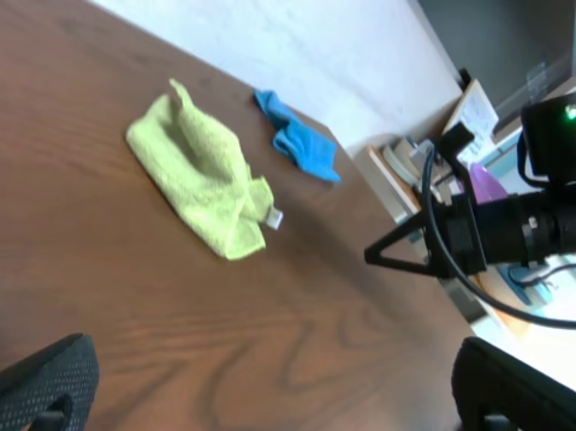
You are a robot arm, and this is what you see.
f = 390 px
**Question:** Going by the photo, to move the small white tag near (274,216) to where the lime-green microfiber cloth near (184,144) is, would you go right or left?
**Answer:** left

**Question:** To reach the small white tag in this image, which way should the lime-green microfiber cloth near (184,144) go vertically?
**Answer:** down

